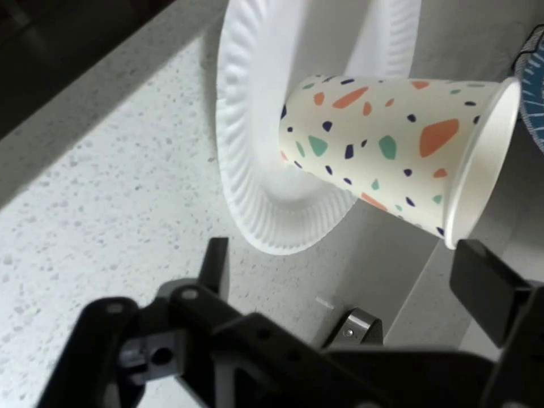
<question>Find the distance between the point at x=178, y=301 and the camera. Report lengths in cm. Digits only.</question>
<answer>11.0</answer>
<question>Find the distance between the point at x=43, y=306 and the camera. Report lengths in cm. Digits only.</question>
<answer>16.2</answer>
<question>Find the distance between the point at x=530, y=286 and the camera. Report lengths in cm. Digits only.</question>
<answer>12.8</answer>
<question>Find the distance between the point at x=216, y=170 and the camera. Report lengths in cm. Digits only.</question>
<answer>21.9</answer>
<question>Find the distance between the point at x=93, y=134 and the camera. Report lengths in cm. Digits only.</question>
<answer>15.5</answer>
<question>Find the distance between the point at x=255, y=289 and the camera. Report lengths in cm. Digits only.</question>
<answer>29.6</answer>
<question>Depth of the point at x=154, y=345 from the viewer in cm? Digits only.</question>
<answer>11.1</answer>
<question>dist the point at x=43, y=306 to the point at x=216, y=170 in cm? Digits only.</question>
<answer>10.2</answer>
